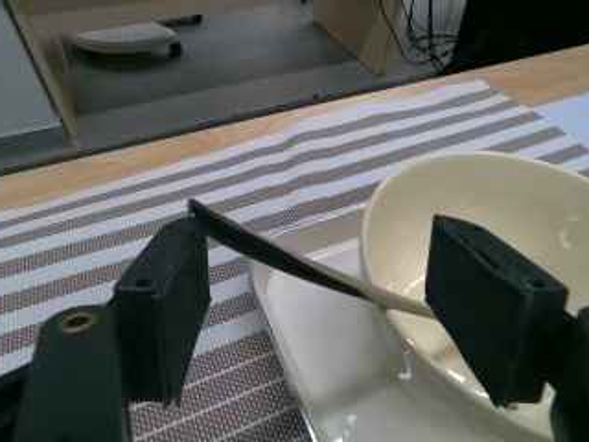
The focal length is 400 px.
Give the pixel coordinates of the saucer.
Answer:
[319,369]

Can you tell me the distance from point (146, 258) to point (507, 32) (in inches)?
59.94

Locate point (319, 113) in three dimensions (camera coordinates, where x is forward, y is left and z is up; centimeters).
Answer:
(35.2, -2.1, 9.4)

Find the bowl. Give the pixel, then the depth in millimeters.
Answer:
(531,216), 186 millimeters

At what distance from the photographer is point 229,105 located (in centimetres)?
139.0

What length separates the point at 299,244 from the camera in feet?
0.720

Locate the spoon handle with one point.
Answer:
[291,262]

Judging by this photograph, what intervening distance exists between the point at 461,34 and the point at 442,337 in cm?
147.4

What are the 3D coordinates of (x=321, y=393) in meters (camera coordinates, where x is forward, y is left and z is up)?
(0.173, -0.011, -0.074)

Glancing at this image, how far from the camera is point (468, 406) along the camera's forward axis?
0.116 m

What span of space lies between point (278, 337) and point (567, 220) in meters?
0.138

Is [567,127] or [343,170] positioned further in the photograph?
[567,127]

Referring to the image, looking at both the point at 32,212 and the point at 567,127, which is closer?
the point at 32,212

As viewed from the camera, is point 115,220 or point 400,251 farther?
point 115,220

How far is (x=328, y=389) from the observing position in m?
0.174

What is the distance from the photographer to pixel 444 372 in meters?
0.114

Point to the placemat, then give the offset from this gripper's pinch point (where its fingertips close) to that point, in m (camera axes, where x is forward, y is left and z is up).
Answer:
[24, 277], offset (0.090, 0.147, -0.022)

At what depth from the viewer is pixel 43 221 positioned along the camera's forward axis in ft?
0.765

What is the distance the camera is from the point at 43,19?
1.000m

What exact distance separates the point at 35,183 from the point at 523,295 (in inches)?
12.14

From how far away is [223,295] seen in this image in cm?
20.3
